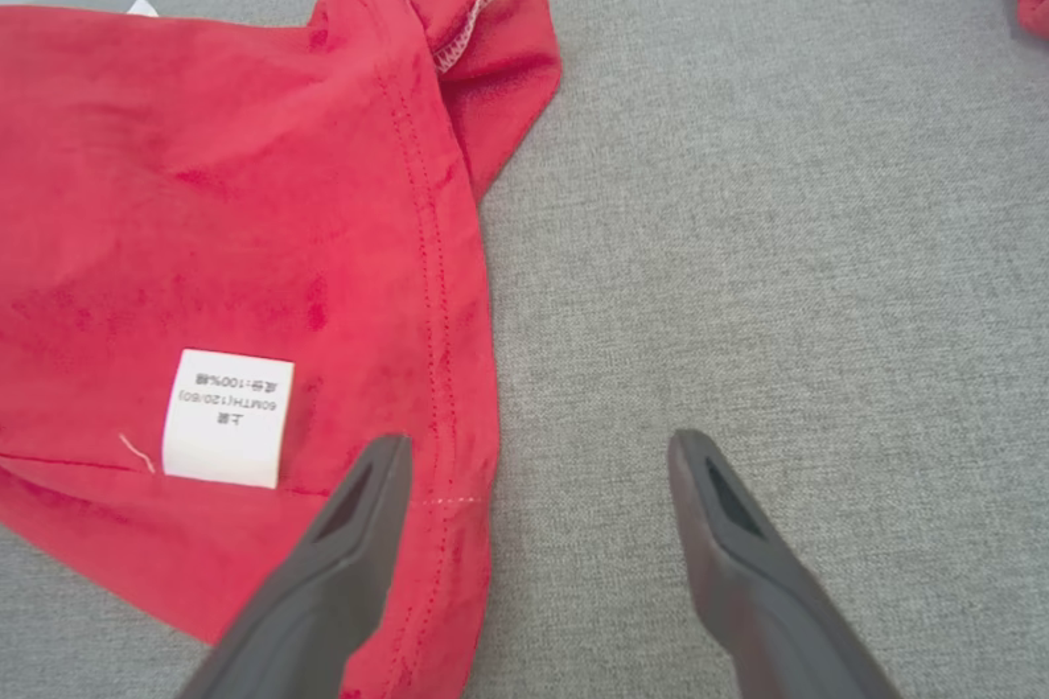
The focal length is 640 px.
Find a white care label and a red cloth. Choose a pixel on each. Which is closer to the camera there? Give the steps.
White care label: at (222, 435), depth: about 15.0 cm
Red cloth: at (46, 194), depth: about 19.3 cm
Compare the depths: 15.0 < 19.3
Closer to the camera: white care label
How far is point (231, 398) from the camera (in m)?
0.151
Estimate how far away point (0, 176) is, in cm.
19.6
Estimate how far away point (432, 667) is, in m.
0.148
